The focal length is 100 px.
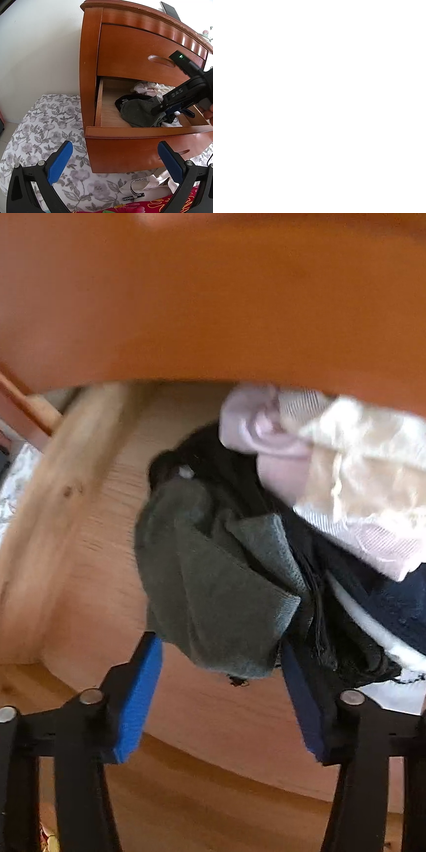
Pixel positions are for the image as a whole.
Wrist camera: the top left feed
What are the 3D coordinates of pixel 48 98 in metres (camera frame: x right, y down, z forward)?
(-0.431, -0.060, 0.654)

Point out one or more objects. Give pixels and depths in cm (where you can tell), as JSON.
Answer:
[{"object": "floral sheet", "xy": [41, 128], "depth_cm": 43.9}, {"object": "black lettered waistband", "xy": [141, 185], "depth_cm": 20.7}, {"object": "red floral blanket", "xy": [139, 208]}]

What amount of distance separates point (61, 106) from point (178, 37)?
26.44 inches

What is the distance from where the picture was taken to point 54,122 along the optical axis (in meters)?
0.482

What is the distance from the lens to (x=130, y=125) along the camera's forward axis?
0.890 ft

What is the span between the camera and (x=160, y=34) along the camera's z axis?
192 mm

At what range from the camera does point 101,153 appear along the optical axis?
13.8 cm

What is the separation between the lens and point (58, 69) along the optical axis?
0.610 m

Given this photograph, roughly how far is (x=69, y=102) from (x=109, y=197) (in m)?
0.577

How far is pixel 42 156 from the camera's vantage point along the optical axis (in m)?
0.323

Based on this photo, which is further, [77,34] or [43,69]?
[43,69]

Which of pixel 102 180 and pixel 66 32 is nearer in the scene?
pixel 102 180

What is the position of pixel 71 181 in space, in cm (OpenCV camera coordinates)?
(-13.2, 25.8, 26.6)

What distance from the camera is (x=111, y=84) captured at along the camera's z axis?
404mm

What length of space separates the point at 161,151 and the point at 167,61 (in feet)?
0.873

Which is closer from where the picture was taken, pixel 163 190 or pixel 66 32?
pixel 163 190

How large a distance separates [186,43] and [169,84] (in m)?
0.161

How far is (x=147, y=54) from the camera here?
234 mm
